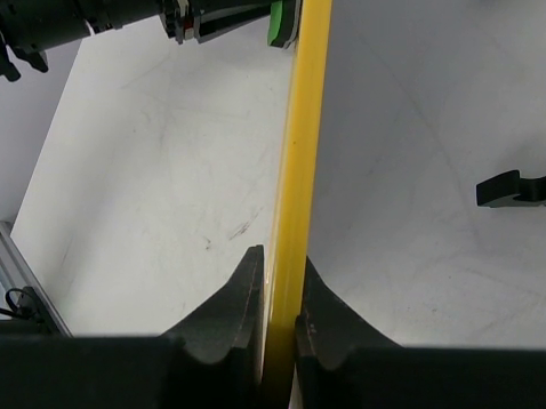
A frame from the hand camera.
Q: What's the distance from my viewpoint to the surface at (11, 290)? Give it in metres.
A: 0.654 metres
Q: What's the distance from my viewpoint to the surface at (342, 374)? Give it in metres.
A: 0.037 metres
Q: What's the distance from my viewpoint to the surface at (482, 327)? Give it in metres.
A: 0.253 metres
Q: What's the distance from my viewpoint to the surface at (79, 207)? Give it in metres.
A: 0.608 metres
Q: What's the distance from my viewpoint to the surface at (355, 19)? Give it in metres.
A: 0.358 metres
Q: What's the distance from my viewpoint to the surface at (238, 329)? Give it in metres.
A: 0.082 metres
